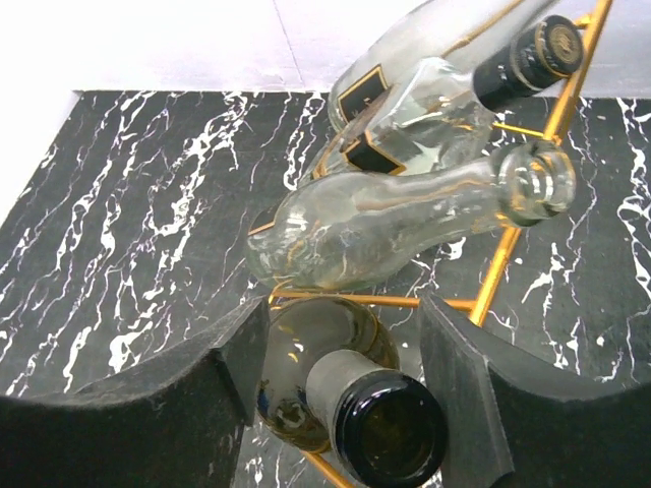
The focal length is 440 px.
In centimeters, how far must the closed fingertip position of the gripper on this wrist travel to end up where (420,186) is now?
8.7

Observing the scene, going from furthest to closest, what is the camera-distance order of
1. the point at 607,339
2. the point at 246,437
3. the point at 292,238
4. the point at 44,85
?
the point at 44,85, the point at 246,437, the point at 607,339, the point at 292,238

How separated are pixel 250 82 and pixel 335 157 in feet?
0.918

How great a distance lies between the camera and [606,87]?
0.429 m

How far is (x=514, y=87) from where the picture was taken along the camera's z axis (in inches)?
8.49

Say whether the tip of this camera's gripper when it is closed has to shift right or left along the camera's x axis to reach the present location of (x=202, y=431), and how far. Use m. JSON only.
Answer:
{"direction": "left", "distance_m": 0.025}

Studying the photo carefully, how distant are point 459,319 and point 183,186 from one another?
0.472 m

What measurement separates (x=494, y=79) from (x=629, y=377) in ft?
0.838

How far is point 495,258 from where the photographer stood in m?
0.178

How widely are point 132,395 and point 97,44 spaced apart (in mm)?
652

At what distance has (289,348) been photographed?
6.84 inches

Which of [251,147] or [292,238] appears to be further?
[251,147]

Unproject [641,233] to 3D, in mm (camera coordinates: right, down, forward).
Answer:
(274, -9, 365)

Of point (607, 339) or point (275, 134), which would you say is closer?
point (607, 339)

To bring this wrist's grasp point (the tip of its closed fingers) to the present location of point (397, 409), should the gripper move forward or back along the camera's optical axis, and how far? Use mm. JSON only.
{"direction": "back", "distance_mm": 42}

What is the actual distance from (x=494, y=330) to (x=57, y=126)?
2.134 feet

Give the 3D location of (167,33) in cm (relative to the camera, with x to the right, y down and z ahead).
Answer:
(-18.8, -25.2, 53.6)

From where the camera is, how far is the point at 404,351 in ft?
1.235

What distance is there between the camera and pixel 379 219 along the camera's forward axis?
0.230 meters

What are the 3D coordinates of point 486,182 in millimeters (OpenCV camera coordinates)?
(61, -23, 164)

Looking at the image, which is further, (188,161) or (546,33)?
(188,161)

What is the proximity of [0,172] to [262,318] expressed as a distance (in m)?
0.657

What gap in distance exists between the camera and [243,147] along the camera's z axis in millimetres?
535

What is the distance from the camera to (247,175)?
0.513 m

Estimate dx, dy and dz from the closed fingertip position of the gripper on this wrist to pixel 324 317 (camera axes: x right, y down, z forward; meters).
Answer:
(0.000, 0.011, 0.034)

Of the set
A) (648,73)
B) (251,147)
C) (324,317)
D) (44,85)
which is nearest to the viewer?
(324,317)

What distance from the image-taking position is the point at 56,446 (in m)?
0.050
